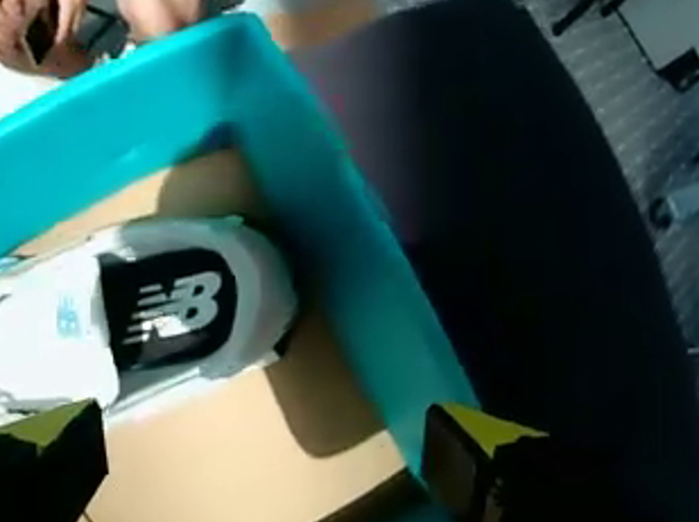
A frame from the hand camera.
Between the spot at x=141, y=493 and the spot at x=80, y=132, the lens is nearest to the spot at x=80, y=132.
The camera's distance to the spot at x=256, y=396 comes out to 290 mm.
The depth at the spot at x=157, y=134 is 234 mm.
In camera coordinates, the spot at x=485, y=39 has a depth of 388 mm.
